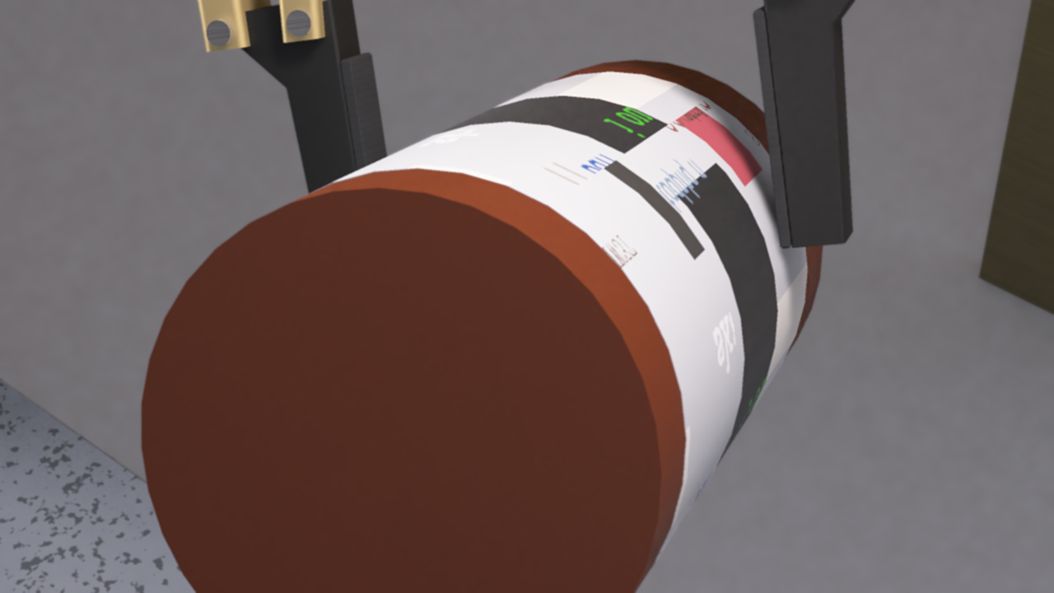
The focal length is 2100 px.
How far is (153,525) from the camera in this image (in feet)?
2.37

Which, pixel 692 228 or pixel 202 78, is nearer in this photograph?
pixel 692 228

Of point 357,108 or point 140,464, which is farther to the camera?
point 140,464

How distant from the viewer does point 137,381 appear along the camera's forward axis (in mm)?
2011

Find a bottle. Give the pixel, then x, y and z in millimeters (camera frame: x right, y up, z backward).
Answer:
(481, 351), at (-6, -7, -260)

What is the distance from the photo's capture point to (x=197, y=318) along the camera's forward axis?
0.27 m

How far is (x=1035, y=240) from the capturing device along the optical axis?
205.5 cm

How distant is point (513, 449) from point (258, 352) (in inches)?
1.39

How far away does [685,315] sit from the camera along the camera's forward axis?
0.28 metres

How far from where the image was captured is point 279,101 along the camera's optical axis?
2364mm

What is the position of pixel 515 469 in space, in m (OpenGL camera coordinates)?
(-0.001, -0.022, -0.262)

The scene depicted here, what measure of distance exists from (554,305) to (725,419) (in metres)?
0.05

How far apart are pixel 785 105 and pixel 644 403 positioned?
10.0cm

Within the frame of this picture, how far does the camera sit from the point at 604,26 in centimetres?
248.4

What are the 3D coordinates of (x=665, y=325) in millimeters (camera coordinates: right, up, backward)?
(18, -4, -272)

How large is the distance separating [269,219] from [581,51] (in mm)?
2200

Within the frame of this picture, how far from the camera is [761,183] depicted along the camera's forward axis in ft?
1.16

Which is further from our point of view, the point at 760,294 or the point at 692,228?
the point at 760,294
